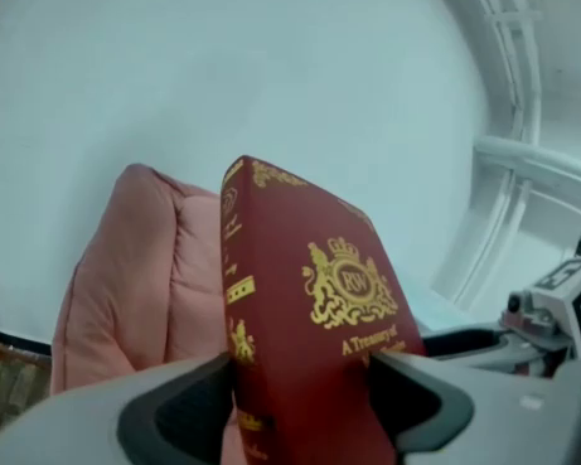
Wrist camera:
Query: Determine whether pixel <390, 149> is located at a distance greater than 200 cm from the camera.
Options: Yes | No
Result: No
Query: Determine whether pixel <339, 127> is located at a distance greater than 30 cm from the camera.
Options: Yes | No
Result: Yes
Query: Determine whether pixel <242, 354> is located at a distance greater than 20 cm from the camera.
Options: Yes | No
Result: No
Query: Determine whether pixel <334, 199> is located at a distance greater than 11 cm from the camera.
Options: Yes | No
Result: Yes
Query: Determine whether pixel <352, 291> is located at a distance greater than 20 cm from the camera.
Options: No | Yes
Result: No
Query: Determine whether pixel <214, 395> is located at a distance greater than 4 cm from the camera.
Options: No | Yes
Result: Yes
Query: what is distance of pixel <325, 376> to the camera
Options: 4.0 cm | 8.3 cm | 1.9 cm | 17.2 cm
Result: 8.3 cm
